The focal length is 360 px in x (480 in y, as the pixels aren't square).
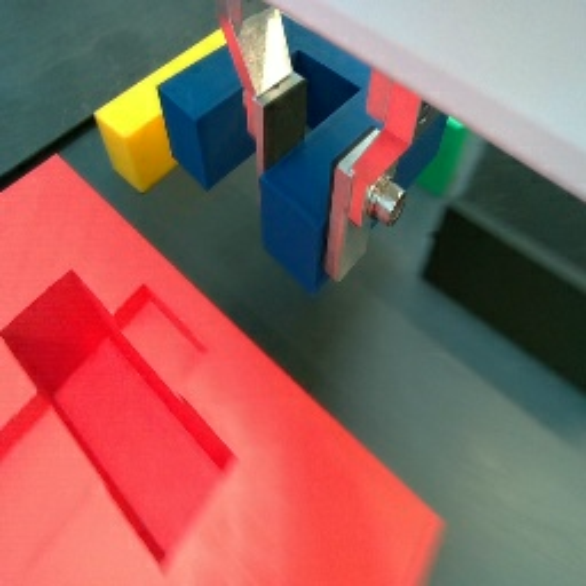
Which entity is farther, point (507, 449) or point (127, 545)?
point (507, 449)

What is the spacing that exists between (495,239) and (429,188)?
93mm

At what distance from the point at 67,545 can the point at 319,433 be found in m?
0.09

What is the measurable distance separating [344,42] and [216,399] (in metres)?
0.10

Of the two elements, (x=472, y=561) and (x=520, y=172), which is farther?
(x=520, y=172)

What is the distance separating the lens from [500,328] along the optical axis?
0.691 feet

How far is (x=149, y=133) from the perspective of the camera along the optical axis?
24.9 centimetres

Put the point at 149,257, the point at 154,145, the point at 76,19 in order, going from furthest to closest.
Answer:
the point at 76,19 → the point at 154,145 → the point at 149,257

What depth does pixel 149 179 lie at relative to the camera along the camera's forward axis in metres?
0.27

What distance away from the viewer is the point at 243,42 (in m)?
0.13

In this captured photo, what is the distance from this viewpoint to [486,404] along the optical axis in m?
0.19

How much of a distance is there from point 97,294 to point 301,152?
100 millimetres

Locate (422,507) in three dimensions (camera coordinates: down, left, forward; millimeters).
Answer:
(53, -45, 118)

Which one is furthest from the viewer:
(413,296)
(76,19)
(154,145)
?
(76,19)

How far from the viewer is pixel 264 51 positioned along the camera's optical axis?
13.2 centimetres

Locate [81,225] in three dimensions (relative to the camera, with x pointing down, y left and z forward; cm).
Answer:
(-2.6, 10.1, 17.5)

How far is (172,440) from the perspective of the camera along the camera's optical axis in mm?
174

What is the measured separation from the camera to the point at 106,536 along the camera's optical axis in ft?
0.37

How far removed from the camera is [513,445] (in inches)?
7.19

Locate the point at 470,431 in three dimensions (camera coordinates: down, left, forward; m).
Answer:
(0.053, -0.096, 0.186)

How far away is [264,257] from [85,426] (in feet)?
0.41

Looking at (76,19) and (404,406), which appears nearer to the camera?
(404,406)
